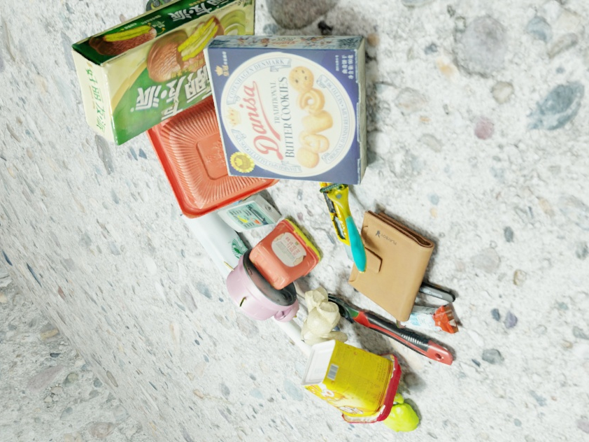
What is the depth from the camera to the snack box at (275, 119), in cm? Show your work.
Edges: (215, 109), (366, 109)
Real span parallel to the image plane ≈ 18.3 cm
Span in the image = 366 - 215 = 151 px
Focal length ≈ 640 px
Depth = focal length · real span / span in the image = 640 · 18.3 / 151 = 77.6 cm
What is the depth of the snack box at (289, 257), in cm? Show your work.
Edges: (304, 232), (261, 275)
Real span parallel to the image plane ≈ 9.6 cm
Span in the image = √((304 - 261)² + (275 - 232)²) = 61 px
Depth = focal length · real span / span in the image = 640 · 9.6 / 61 = 100.7 cm
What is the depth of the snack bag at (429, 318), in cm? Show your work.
Edges: (401, 322), (457, 331)
Real span parallel to the image plane ≈ 8.0 cm
Span in the image = √((457 - 401)² + (331 - 322)²) = 57 px
Depth = focal length · real span / span in the image = 640 · 8.0 / 57 = 89.8 cm
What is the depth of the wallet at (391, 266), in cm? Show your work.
Edges: (403, 224), (374, 302)
Real span parallel to the image plane ≈ 11.4 cm
Span in the image = √((403 - 374)² + (302 - 224)²) = 83 px
Depth = focal length · real span / span in the image = 640 · 11.4 / 83 = 87.9 cm
